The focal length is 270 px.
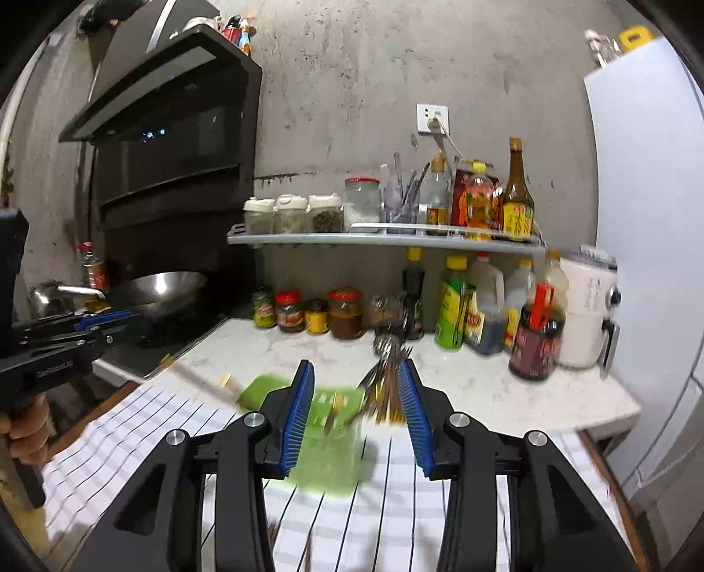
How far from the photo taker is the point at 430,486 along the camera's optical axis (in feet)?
0.982

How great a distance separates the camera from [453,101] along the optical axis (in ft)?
1.875

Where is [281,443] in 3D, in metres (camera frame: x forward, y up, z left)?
(0.067, -0.041, 0.021)

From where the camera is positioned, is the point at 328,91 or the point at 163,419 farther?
the point at 328,91

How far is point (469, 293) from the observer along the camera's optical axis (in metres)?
0.650

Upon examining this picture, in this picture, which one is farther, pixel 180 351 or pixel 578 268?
pixel 180 351

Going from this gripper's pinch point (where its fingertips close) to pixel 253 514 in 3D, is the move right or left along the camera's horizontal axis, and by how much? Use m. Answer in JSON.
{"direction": "left", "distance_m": 0.024}

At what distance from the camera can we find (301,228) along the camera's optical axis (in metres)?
0.662

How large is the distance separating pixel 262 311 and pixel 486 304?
631mm

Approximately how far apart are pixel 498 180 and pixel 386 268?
1.306ft

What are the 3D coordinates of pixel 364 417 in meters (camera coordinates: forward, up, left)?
(0.451, -0.209, -0.016)

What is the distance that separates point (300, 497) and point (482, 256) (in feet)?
2.184

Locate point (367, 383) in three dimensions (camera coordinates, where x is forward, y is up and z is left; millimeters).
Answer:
(543, -173, -25)

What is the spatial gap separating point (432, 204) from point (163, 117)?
0.972 m

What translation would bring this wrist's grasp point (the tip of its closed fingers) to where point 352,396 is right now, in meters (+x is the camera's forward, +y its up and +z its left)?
(0.185, -0.079, 0.005)

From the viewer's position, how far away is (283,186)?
724 mm

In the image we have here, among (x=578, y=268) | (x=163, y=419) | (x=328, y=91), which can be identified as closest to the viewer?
(x=163, y=419)

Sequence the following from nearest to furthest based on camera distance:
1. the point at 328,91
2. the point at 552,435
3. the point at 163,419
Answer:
1. the point at 552,435
2. the point at 163,419
3. the point at 328,91

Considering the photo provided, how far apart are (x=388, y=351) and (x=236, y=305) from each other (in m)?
0.526

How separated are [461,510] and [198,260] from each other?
3.146ft

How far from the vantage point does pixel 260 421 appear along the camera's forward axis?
74 millimetres

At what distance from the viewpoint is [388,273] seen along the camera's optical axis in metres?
0.747

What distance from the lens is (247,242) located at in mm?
643

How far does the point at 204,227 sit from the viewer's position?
756 millimetres

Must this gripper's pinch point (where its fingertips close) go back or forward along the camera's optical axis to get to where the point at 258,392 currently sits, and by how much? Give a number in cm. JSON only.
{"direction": "forward", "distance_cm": 18.8}

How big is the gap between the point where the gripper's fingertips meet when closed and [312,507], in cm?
27.3

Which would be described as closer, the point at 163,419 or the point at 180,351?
the point at 163,419
